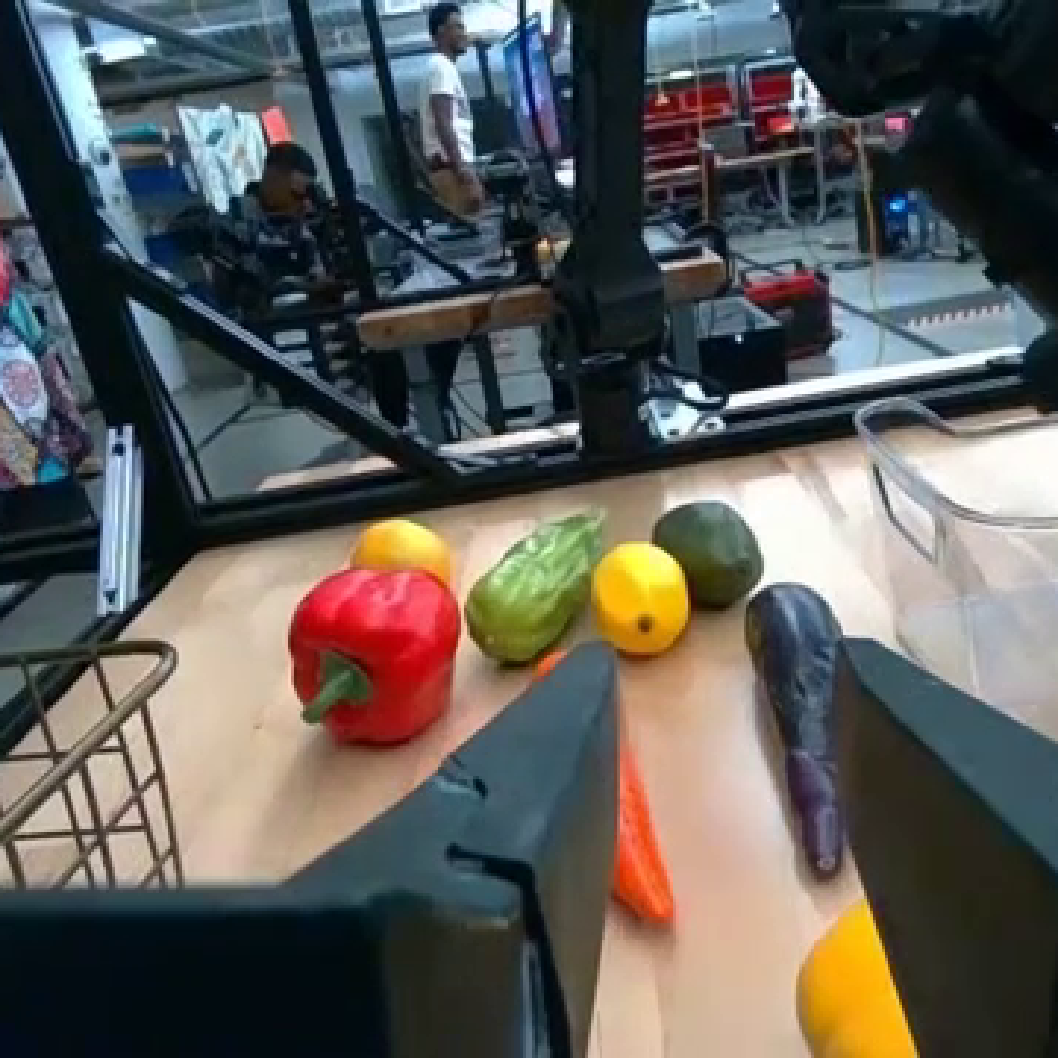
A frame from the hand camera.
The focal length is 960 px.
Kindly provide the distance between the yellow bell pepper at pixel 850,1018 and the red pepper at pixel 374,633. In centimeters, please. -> Close to 26.8 cm.
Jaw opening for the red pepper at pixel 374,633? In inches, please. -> The red pepper at pixel 374,633: about 2.8 in.
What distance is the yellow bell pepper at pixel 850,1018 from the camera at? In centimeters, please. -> Looks like 20.9 cm.
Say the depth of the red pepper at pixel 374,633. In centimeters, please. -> Estimated at 41.6 cm.
